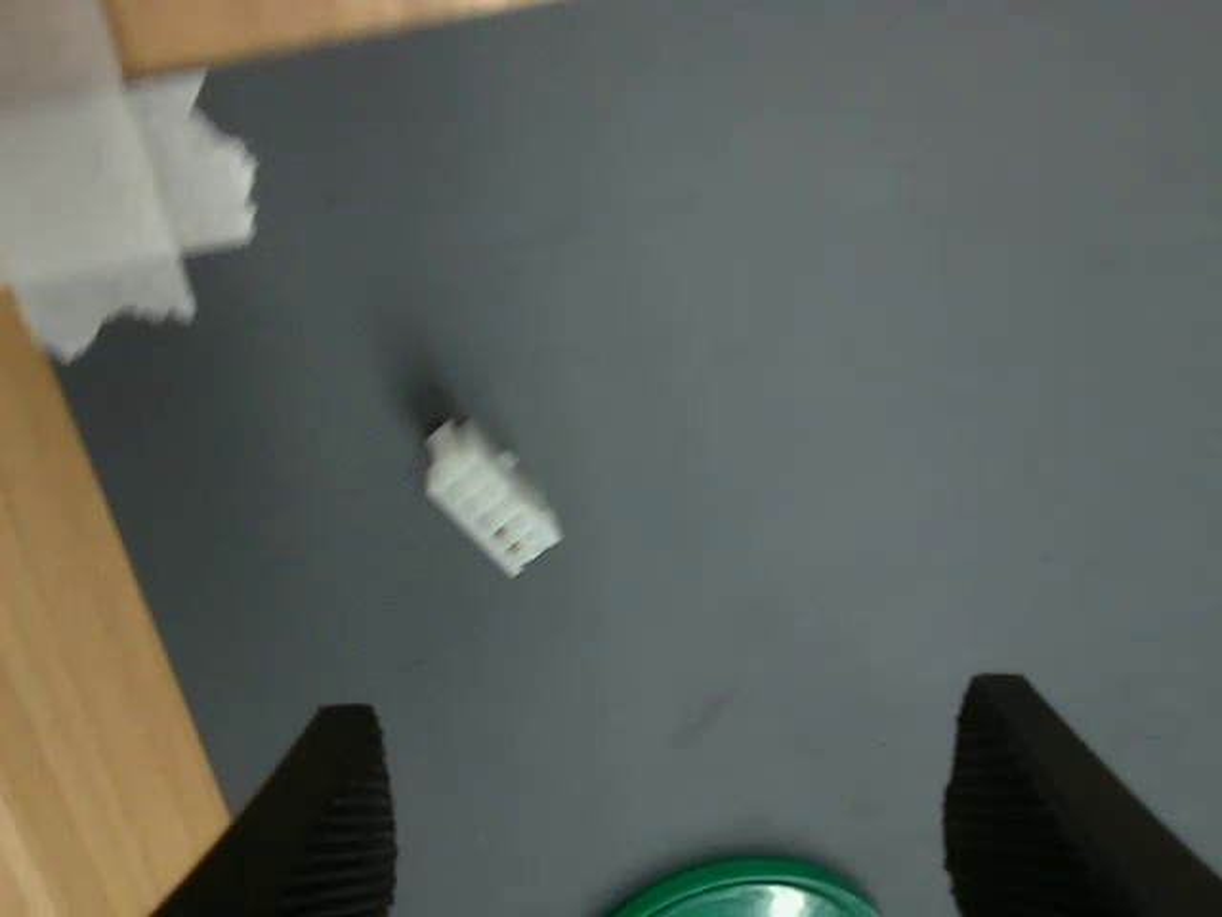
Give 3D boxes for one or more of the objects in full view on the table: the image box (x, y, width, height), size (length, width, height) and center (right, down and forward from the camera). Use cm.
white plastic connector: [426, 420, 135, 157]; [2.8, 1.4, 2.4]; [-2.4, 0.5, 22.5] cm

